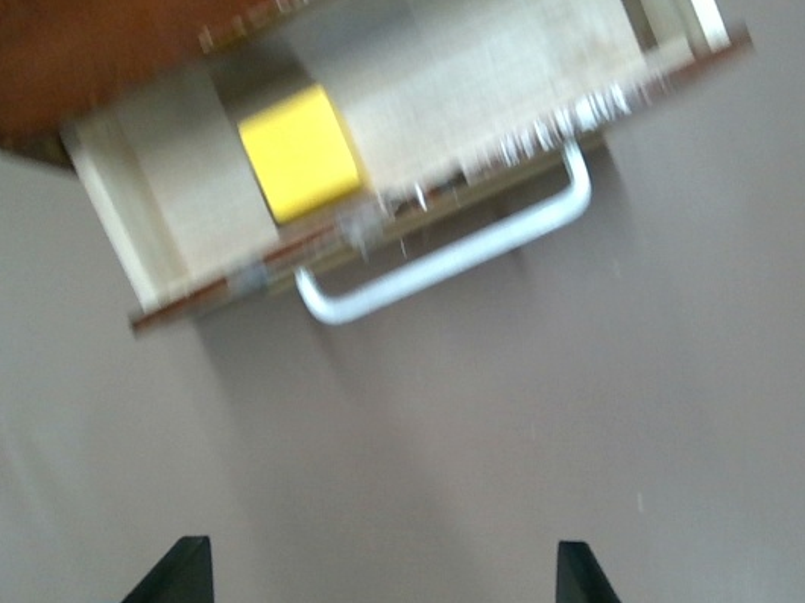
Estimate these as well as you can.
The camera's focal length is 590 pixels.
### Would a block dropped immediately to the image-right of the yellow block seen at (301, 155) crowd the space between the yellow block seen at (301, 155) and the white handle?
Yes

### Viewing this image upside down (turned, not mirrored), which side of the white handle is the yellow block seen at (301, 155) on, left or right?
Right

